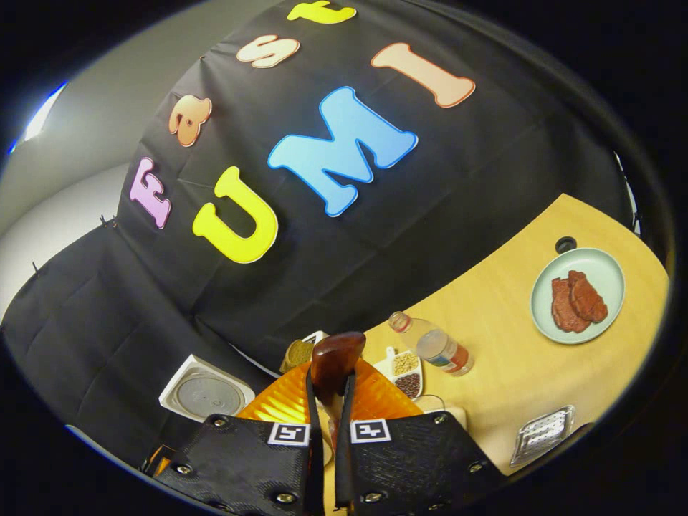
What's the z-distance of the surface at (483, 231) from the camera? 59.3 centimetres.
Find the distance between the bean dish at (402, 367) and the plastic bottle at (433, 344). 23.2 centimetres.
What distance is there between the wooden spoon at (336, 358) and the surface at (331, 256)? 63.4 centimetres.
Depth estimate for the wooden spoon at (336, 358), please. 10.2 centimetres.
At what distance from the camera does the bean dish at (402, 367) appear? 49.2 centimetres.
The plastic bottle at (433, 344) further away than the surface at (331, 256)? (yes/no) No.
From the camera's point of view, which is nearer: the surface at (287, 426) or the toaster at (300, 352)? The surface at (287, 426).
